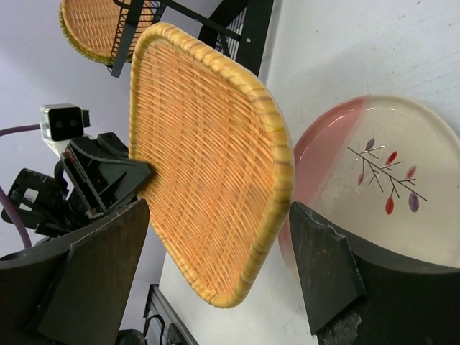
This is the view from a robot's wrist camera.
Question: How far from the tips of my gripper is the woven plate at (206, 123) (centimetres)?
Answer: 7.8

